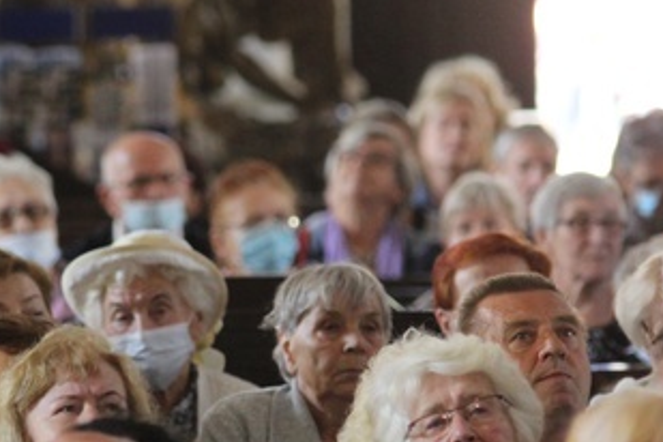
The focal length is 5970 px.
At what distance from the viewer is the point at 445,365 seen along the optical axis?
10.8 meters

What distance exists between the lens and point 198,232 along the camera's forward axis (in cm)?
1855

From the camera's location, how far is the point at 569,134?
31612 mm

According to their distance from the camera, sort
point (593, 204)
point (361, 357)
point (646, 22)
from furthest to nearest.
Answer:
point (646, 22) → point (593, 204) → point (361, 357)

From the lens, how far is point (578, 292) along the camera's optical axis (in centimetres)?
1634

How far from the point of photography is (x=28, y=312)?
13351 mm

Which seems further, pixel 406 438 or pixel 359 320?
pixel 359 320

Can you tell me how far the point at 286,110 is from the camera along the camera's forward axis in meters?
29.7

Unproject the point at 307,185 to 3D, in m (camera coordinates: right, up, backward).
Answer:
(-0.11, 0.17, -28.85)

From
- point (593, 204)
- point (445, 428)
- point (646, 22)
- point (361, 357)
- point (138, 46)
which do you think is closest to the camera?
point (445, 428)

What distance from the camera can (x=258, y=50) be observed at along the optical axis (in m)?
30.2

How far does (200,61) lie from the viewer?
28.9 m

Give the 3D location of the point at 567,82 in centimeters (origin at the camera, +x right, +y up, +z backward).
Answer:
(132, 78, -3355)

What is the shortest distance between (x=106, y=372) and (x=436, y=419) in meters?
0.61

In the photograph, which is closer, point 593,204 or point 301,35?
point 593,204

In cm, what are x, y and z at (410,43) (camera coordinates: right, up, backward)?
(43, 96, -3258)

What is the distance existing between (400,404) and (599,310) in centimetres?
558

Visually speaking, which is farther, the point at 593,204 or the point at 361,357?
the point at 593,204

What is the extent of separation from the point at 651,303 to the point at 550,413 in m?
1.05

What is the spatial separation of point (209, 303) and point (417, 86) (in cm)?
1880

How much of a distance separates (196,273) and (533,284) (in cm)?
151

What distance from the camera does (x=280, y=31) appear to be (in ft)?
95.4

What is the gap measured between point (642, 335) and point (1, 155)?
8.16 meters
